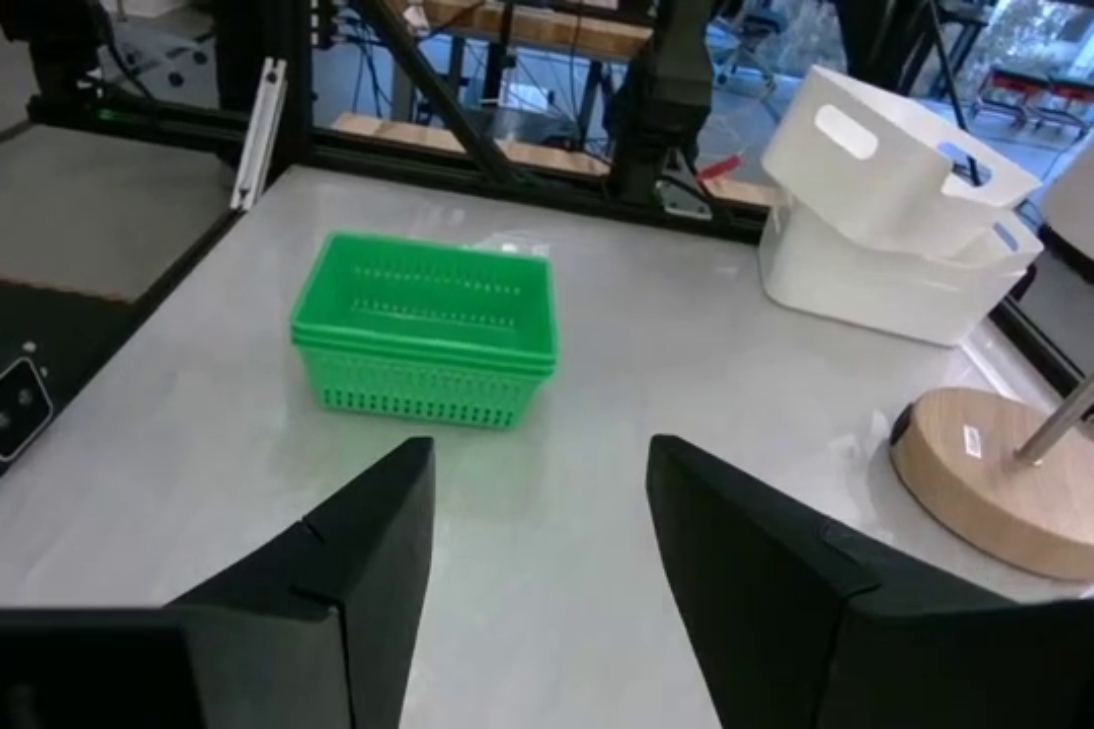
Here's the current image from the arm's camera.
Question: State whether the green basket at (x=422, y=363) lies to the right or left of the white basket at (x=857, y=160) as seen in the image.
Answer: left

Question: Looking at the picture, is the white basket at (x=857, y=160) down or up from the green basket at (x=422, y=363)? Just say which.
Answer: up

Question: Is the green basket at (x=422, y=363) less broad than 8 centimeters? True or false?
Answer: false

